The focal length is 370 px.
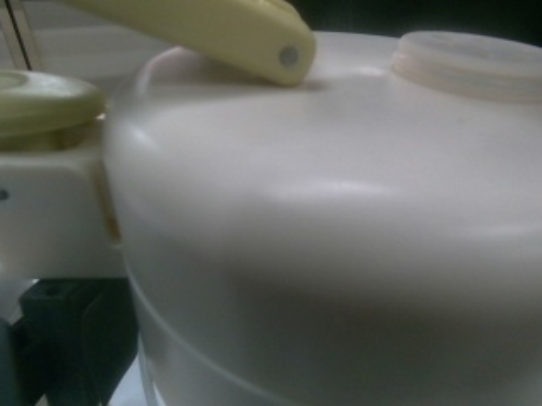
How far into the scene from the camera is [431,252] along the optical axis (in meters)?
0.040

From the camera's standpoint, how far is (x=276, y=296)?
0.044m

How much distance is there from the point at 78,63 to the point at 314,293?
1.396 meters

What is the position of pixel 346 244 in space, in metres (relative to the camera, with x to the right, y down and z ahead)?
(0.009, 0.005, 0.041)

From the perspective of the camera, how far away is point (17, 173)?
0.054 meters

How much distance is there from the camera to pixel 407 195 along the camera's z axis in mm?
42

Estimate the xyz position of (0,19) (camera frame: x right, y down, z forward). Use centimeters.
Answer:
(-73.8, -50.5, 105.0)

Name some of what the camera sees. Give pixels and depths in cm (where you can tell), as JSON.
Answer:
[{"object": "pale yellow round knob", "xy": [12, 95]}, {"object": "flat translucent cap", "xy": [481, 63]}, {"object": "pale yellow lever", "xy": [227, 27]}, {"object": "cream hinge block", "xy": [41, 213], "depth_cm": 5.8}]

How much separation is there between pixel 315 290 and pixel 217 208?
0.58 inches

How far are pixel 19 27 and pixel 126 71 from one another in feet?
1.007

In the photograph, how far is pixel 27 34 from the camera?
1.097m

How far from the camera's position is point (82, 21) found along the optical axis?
3.800 feet

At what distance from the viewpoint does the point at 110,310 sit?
0.218 feet

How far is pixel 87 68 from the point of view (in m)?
1.229

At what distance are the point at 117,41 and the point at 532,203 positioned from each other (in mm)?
1415
